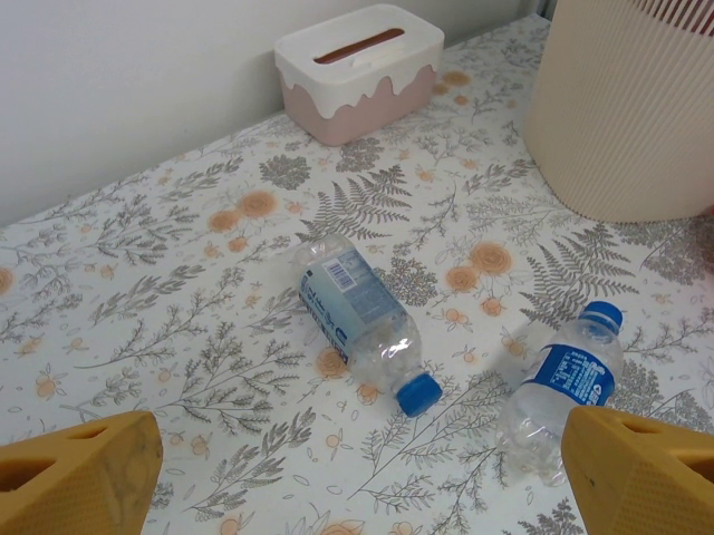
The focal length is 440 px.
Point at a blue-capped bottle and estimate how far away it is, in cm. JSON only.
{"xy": [363, 320], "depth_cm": 33.3}
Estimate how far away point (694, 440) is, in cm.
7.3
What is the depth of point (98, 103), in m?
0.48
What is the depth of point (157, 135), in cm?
54.1
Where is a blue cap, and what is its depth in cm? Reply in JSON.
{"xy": [422, 390], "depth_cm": 31.7}
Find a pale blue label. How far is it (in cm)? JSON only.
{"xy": [346, 298], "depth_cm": 34.4}
